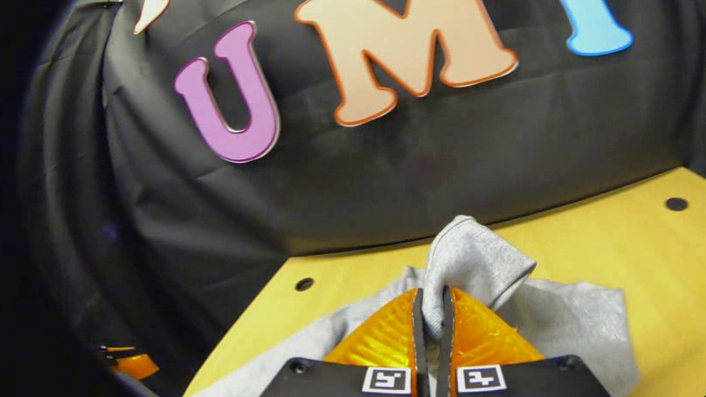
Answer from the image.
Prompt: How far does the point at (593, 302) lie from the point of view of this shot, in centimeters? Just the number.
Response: 22.5

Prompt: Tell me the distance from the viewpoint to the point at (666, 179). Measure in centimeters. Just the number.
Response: 32.4

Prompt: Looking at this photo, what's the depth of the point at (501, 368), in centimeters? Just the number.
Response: 5.9

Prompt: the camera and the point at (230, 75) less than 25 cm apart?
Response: No

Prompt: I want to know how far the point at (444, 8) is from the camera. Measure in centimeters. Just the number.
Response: 38.6

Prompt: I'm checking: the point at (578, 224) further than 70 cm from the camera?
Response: No

